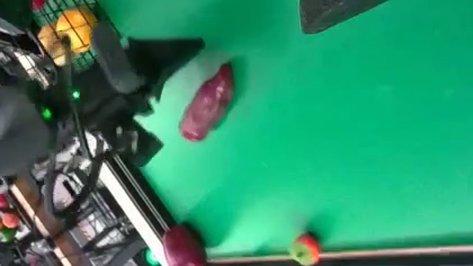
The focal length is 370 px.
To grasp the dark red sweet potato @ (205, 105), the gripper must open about 4 centimeters.
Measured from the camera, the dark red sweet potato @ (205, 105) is 44 centimeters away.
